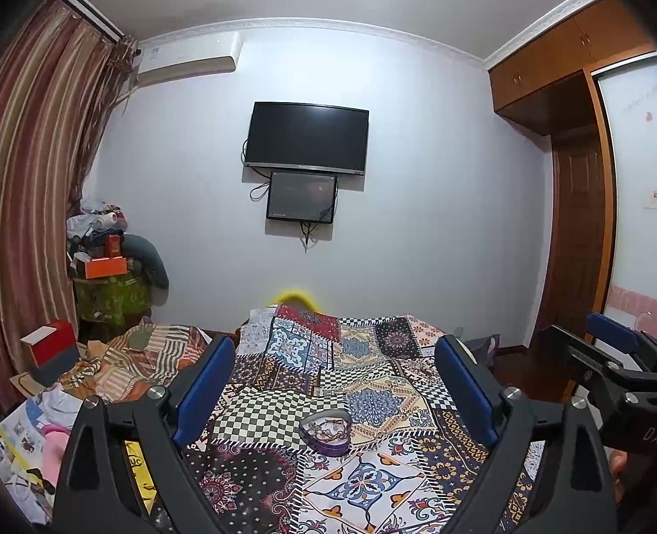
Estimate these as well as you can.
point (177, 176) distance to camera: 148.6 centimeters
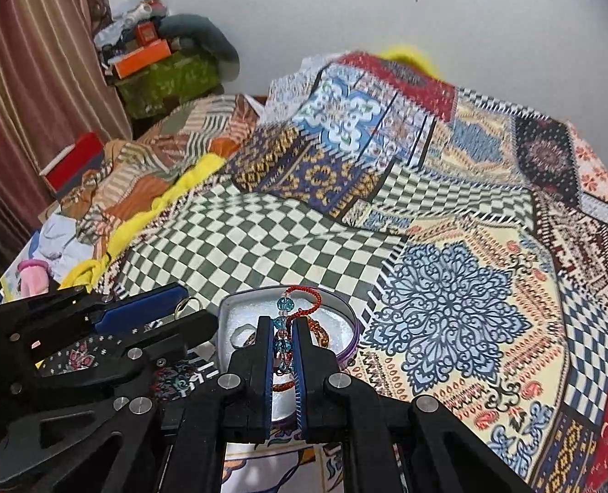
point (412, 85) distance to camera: 47.8 centimeters
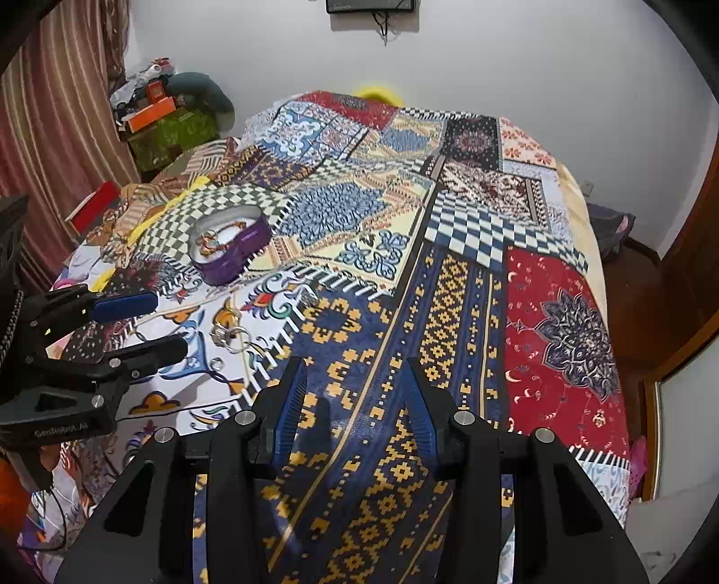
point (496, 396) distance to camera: 14.9 centimeters
